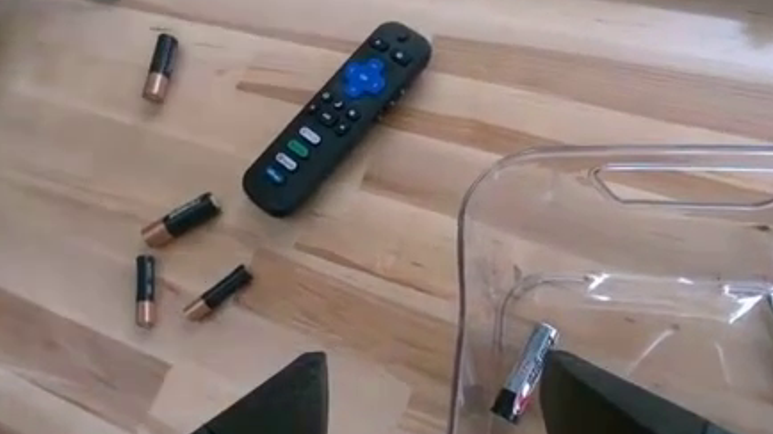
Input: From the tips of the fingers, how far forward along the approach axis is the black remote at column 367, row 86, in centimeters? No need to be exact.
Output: 26
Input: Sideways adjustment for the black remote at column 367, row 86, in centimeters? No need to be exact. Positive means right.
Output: -2
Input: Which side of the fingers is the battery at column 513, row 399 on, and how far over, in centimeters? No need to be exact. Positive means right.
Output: +5
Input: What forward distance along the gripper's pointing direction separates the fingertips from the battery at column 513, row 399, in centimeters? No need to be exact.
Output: 14
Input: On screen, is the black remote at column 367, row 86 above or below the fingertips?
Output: above
